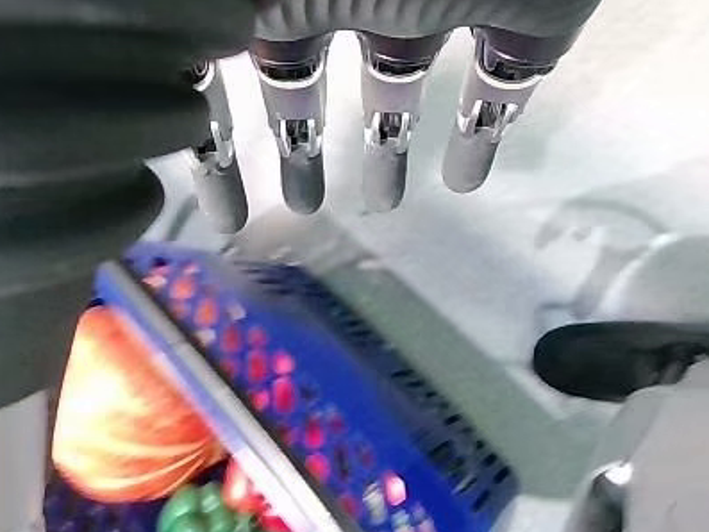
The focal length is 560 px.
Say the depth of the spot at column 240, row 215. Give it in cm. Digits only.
17.6

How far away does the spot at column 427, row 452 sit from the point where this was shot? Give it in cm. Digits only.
43.0

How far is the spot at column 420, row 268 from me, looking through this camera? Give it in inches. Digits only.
25.4

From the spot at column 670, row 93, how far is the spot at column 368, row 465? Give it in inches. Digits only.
17.0

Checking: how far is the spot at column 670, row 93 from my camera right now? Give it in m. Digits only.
0.546

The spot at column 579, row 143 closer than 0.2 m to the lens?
No.

